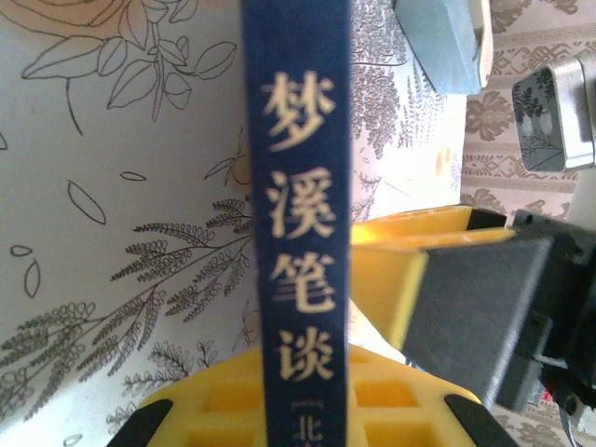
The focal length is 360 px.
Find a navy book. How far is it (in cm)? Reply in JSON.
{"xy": [296, 39], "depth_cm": 4.0}
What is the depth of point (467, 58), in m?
0.269
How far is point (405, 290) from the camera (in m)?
0.116
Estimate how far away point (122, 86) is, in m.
0.088
